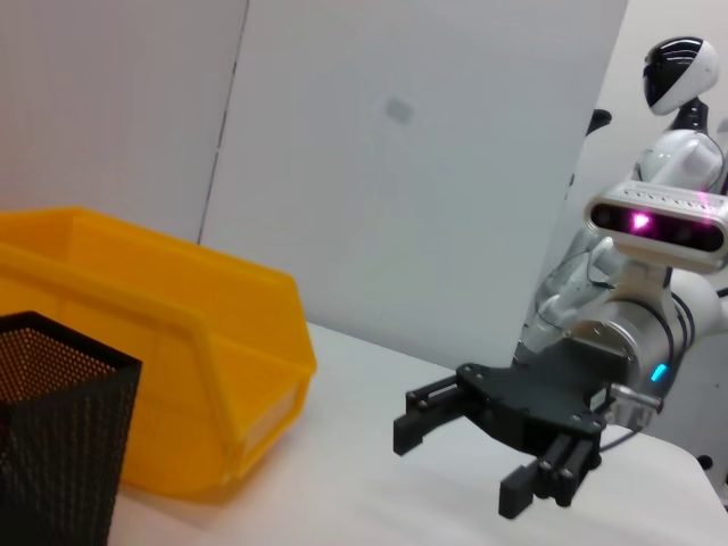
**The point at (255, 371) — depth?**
0.496 m

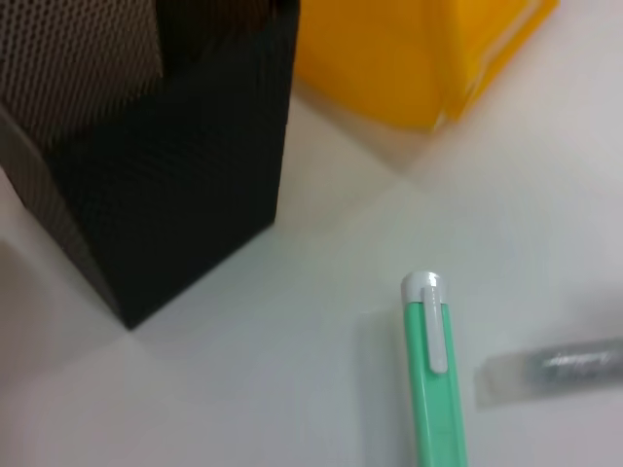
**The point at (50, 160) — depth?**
0.120 m

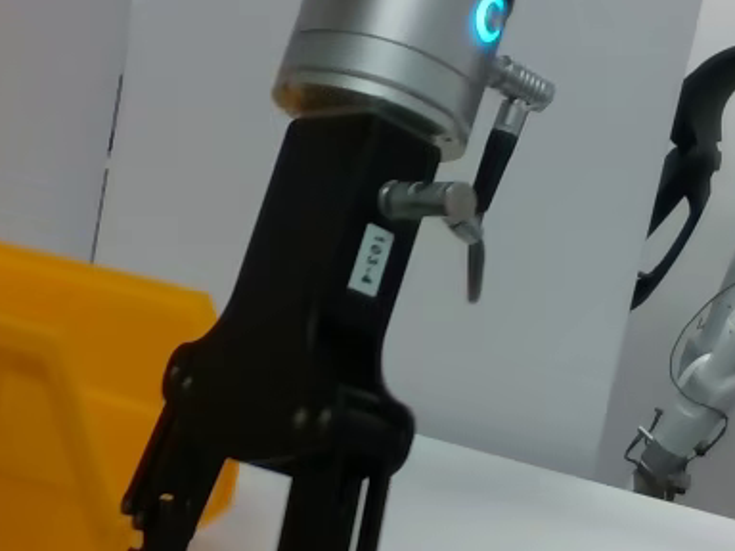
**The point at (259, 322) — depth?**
0.331 m

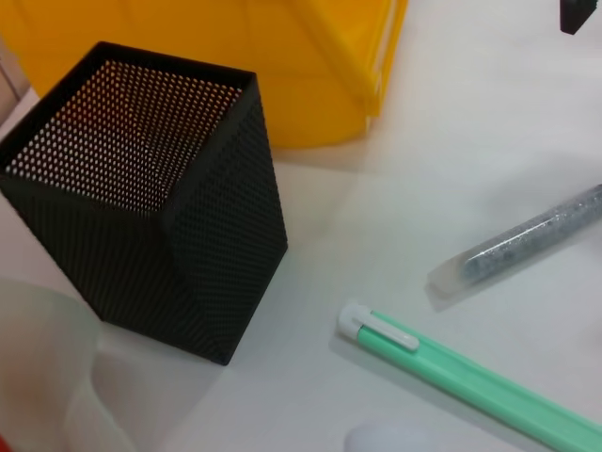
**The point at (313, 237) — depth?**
0.297 m

